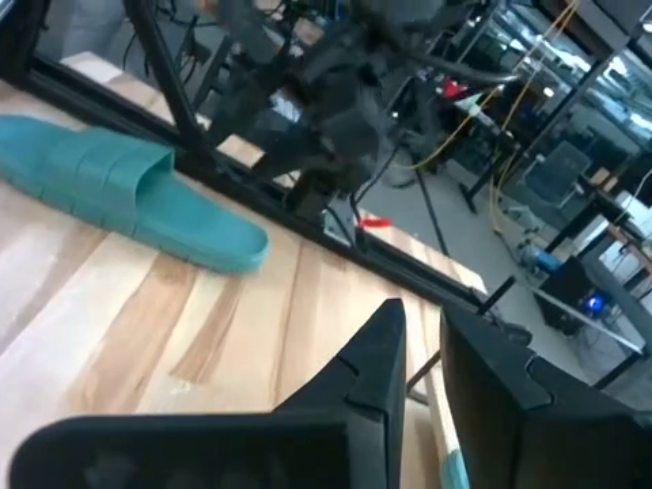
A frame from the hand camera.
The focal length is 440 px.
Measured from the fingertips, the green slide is 16 inches away.
